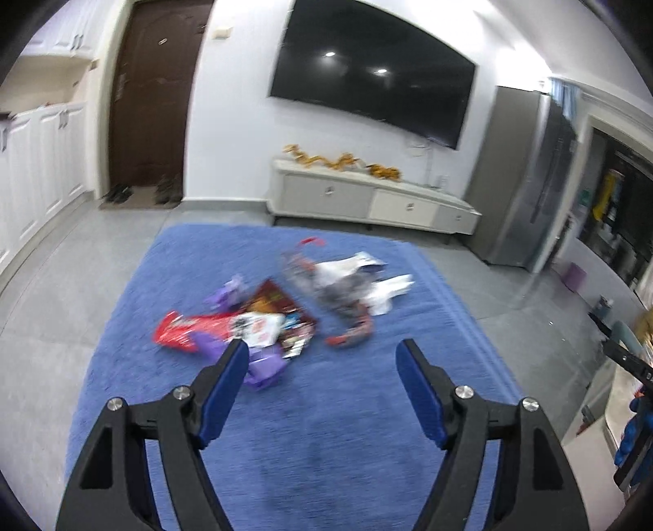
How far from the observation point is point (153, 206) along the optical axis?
4.999 ft

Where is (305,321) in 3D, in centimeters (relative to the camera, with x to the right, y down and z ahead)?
(-2.2, 5.5, 29.8)

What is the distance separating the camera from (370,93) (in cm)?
132.4

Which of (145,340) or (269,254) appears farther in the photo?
(269,254)

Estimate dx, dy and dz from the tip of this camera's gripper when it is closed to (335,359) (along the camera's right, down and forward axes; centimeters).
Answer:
(1.5, 6.5, 15.8)

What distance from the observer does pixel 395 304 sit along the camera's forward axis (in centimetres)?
40.1

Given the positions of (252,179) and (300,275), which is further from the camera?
(252,179)

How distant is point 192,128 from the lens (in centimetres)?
122.7

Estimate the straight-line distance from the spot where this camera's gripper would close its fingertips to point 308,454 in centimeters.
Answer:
14.2

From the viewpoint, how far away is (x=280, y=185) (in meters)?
1.367

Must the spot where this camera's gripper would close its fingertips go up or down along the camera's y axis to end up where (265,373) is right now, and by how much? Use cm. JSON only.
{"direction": "down", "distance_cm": 5.3}

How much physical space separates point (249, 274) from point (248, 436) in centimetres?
24.9

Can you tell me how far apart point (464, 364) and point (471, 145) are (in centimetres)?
233.5

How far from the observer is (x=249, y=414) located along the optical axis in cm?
20.8

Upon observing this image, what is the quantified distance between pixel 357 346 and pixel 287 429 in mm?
143

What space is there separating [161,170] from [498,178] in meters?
3.023

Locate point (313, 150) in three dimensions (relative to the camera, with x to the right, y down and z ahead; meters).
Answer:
(-0.067, -0.842, 1.552)

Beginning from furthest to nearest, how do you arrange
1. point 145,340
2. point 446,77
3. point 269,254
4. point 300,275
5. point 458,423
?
1. point 446,77
2. point 269,254
3. point 300,275
4. point 145,340
5. point 458,423

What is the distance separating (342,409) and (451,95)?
2.199 meters

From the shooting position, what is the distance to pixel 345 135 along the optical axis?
60.56 inches

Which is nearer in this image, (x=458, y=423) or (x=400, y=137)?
(x=458, y=423)

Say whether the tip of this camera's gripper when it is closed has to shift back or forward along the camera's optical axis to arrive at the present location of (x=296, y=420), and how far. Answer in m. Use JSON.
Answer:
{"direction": "forward", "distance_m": 0.084}

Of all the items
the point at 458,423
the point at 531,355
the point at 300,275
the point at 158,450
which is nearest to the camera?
the point at 458,423

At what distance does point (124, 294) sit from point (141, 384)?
0.158m

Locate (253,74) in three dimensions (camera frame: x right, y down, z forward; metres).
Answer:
(-0.423, -1.224, 1.122)

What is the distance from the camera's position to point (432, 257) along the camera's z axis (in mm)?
1778

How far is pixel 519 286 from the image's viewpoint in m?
1.800
